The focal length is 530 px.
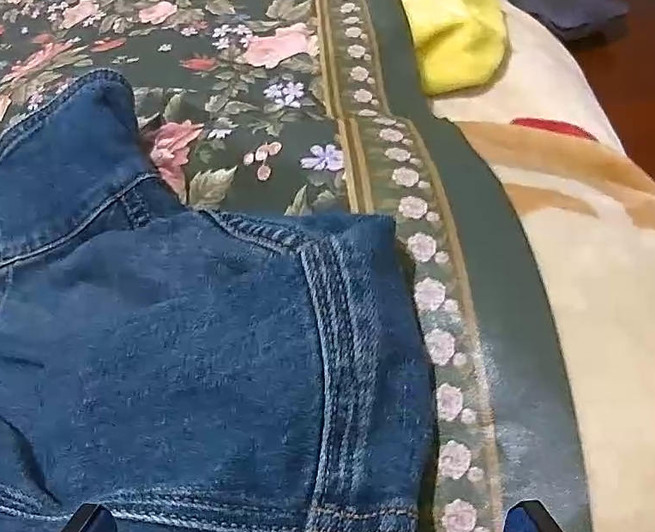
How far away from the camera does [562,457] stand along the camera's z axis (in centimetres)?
14.1

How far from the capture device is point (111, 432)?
0.16 metres

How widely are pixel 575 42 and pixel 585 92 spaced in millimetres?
1015

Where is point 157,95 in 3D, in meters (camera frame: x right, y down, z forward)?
(-0.099, -0.105, 0.292)

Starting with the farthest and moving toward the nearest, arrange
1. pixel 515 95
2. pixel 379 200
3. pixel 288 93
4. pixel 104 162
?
pixel 515 95 → pixel 288 93 → pixel 104 162 → pixel 379 200

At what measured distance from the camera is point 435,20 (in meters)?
0.34

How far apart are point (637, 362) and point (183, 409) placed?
152 mm

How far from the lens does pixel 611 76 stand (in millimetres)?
1099

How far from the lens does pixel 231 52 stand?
0.35m

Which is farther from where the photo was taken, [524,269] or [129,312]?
[129,312]

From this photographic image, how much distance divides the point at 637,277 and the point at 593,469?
83 millimetres

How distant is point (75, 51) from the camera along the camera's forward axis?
0.36m

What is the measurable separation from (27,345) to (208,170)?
11.9 cm

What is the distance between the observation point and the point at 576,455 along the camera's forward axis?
0.14 meters

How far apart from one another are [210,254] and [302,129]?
0.08 metres

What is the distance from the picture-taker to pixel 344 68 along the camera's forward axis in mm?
322

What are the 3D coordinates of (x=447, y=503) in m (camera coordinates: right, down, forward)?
(0.037, 0.071, 0.146)

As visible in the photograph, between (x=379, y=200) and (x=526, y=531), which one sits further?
(x=379, y=200)

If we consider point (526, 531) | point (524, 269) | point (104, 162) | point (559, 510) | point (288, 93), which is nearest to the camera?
point (526, 531)

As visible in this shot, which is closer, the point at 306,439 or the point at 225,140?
the point at 306,439

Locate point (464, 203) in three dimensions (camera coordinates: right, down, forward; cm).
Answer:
(5.2, -2.5, 19.9)

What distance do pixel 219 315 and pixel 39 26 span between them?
1.950 feet

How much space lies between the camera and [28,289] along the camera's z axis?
24.8 centimetres
